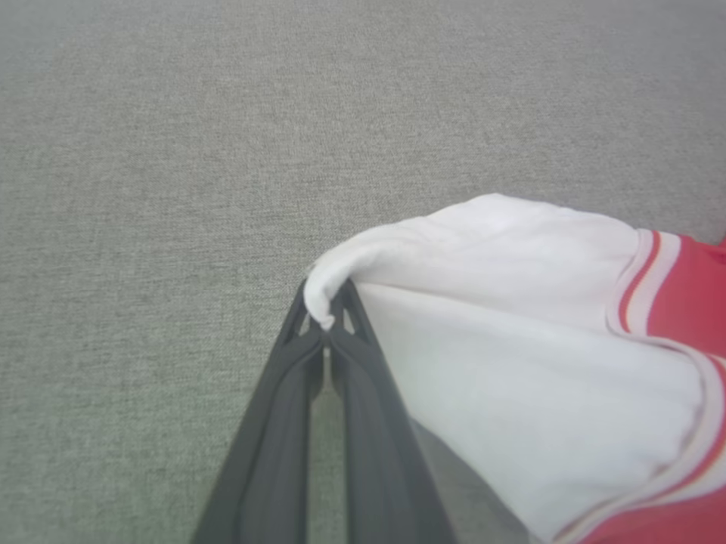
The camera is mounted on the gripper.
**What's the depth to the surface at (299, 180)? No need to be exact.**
17cm.

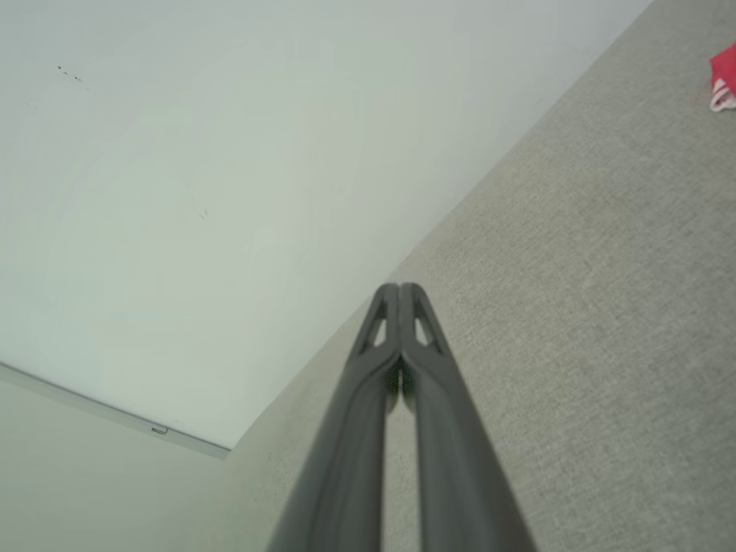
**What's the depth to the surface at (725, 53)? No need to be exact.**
20cm.

